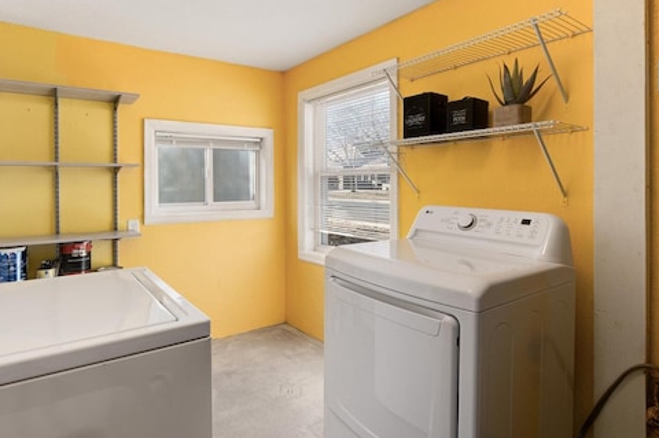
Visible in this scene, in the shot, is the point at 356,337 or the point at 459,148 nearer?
the point at 356,337

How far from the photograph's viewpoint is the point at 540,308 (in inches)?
57.0

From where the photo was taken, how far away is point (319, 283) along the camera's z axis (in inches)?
127

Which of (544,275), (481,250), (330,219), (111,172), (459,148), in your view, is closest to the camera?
(544,275)

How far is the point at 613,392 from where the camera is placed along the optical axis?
5.55ft

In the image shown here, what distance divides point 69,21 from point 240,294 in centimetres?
239

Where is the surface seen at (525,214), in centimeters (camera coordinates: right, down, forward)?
(79, -2, 169)

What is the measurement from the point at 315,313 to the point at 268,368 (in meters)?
0.65

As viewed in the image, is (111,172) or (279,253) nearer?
(111,172)

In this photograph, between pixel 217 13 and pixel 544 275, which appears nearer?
pixel 544 275

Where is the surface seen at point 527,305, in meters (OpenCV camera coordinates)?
(0.65, 0.28, 1.39)

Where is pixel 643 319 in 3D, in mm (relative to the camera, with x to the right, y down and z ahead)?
(1155, 367, 1611)

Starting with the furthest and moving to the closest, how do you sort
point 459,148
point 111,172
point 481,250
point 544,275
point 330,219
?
point 330,219 > point 111,172 > point 459,148 > point 481,250 > point 544,275

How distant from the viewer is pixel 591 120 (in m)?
1.71

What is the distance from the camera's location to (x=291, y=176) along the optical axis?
11.3 ft

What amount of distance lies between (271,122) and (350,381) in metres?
2.45

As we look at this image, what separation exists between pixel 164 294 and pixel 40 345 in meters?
0.40

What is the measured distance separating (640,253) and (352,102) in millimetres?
1973

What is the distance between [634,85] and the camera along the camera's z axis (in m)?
1.56

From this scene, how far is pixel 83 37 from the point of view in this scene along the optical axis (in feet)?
8.06

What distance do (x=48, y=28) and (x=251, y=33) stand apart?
1.35 meters

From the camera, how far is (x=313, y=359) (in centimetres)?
295

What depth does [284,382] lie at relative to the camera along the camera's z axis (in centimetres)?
260
